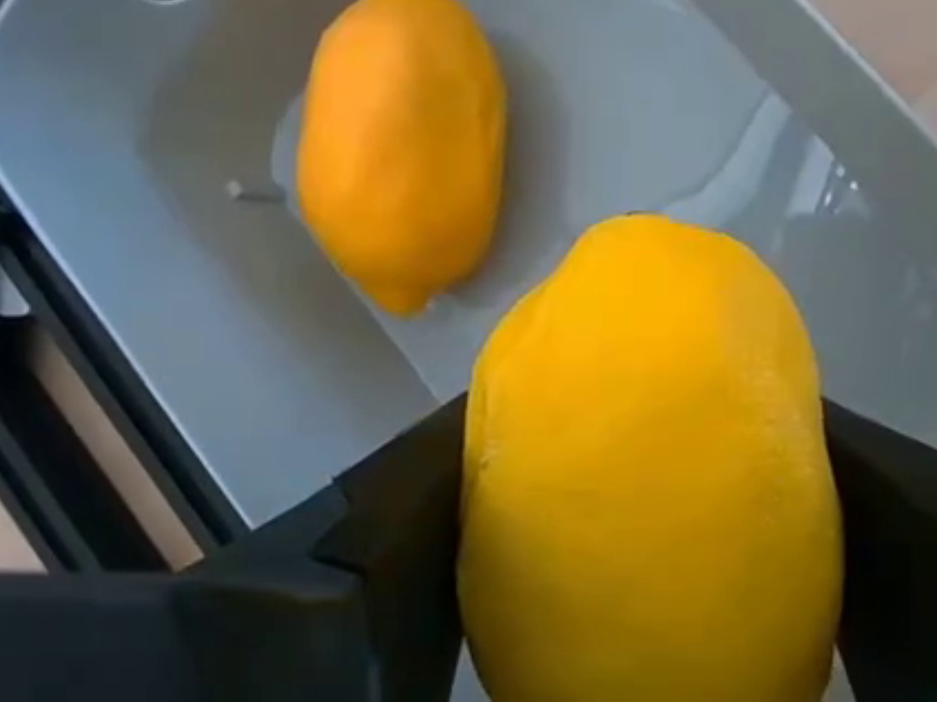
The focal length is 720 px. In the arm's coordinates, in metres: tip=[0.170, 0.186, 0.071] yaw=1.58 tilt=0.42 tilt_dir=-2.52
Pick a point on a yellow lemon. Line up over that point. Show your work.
Yellow lemon: at (654, 543)
Where the gripper would land: (634, 435)
Gap right in the picture: about 0.008 m
Gap up in the picture: about -0.003 m
Picture right, in the arm's axes = (cos(yaw), sin(yaw)) = (cos(1.58), sin(1.58)) = (-0.009, 1.000)
Picture up, in the arm's axes = (-sin(yaw), cos(yaw)) = (-1.000, -0.009)
Move = gap right * picture right + gap up * picture up = 0.008 * (-0.009, 1.000) + (-0.003) * (-1.000, -0.009) = (0.003, 0.008) m
Target = tip + move = (0.170, 0.186) + (0.003, 0.008) = (0.173, 0.194) m
Distance to move = sqrt(0.003^2 + 0.008^2) = 0.009 m
Lined up already (within 0.02 m)? 0.009 < 0.02, so yes
